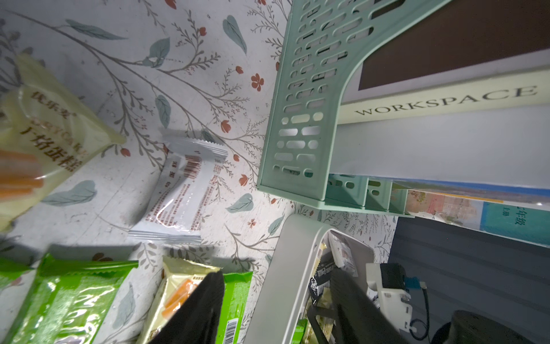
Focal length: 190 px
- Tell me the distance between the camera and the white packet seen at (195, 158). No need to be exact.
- The white packet seen at (195, 158) lies at roughly 15cm from the camera.
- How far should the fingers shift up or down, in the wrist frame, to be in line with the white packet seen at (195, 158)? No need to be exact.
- Looking through the wrist camera, the vertical separation between the gripper's forward line and the white packet seen at (195, 158) is 3cm up.
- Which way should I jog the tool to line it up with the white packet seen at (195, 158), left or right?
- In the photo, the white packet seen at (195, 158) is found to the left of the gripper.
